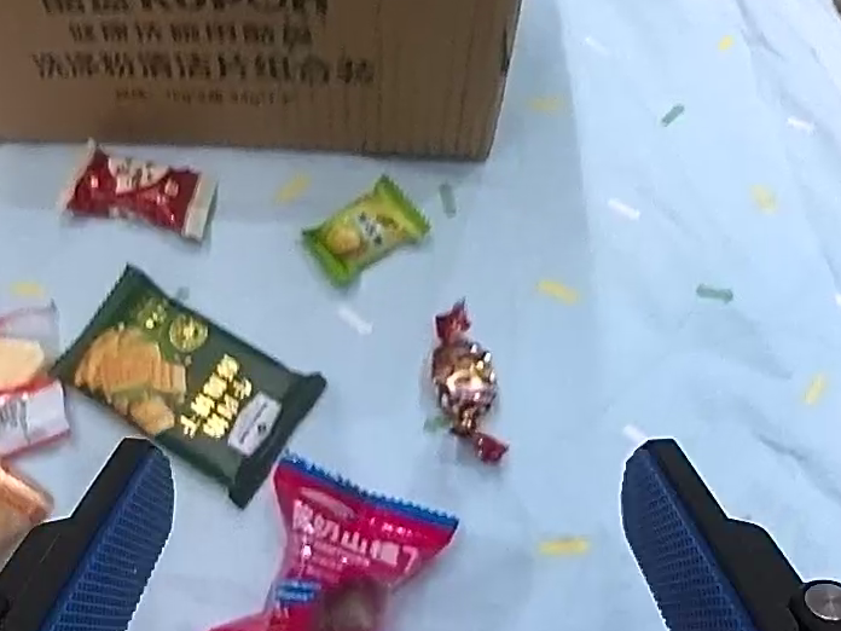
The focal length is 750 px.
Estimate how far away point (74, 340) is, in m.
0.26
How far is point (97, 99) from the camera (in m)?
0.28
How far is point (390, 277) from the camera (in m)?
0.28
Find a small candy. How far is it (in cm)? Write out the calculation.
Pixel: (463, 369)
Edge pixels: (447, 312), (486, 462)
Size in the image = sqrt((486 - 447)**2 + (462 - 312)**2) = 155 px
True size ~ 5.3 cm
Distance = focal length * true size / size in the image = 750 * 5.3 / 155 = 25.6 cm
